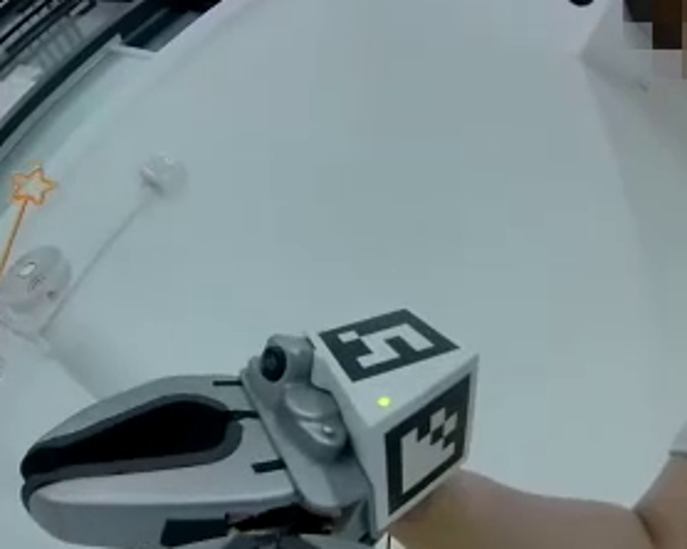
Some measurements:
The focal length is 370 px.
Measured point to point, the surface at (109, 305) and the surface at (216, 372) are 30.0 cm apart.
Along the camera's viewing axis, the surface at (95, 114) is 95.1 cm out.
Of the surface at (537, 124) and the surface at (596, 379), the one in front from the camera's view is the surface at (596, 379).
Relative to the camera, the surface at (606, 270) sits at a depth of 81.9 cm.
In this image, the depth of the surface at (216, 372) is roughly 66.8 cm.
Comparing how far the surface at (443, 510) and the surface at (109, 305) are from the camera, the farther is the surface at (109, 305).
